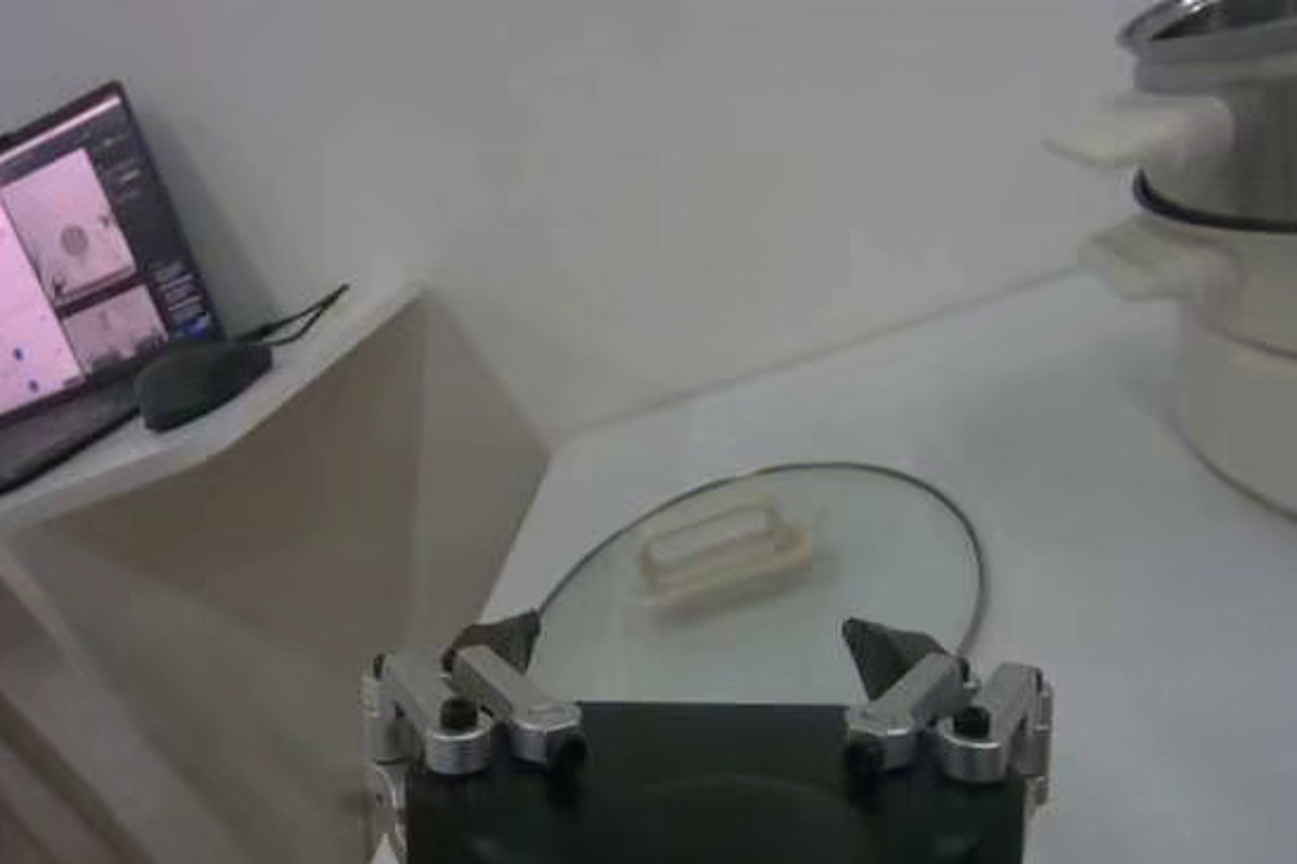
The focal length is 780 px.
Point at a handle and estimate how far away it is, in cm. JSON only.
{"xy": [1151, 129], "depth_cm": 30.3}
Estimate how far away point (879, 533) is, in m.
0.467
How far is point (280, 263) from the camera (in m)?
0.742
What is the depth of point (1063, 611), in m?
0.368
